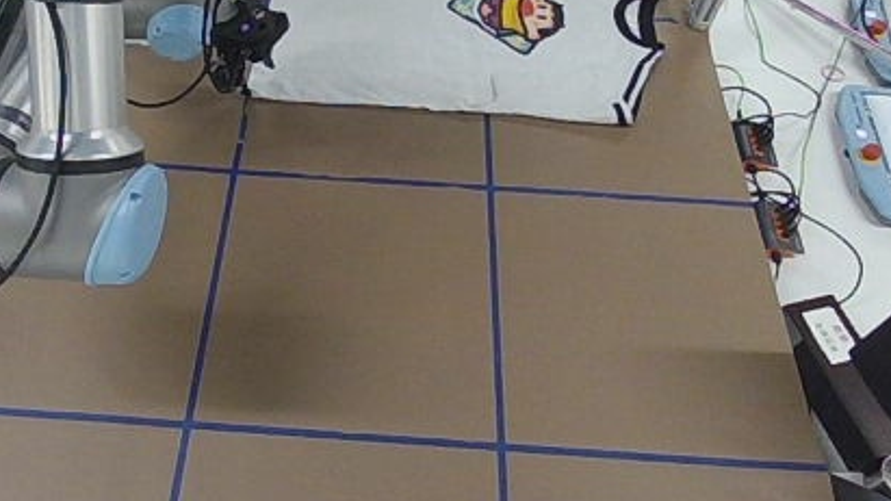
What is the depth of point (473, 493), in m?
0.976
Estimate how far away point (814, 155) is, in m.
1.404
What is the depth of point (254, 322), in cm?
110.5
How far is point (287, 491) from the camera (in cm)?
97.5
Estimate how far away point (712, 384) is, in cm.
105.5
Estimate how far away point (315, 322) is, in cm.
110.7
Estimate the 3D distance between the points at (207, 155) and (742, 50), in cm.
105.7
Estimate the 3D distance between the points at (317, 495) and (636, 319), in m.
0.500
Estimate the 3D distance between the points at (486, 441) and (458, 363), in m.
0.109
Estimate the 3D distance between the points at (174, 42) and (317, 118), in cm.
34.4
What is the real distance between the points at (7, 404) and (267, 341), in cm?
34.3
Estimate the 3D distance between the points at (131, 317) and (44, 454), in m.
0.205
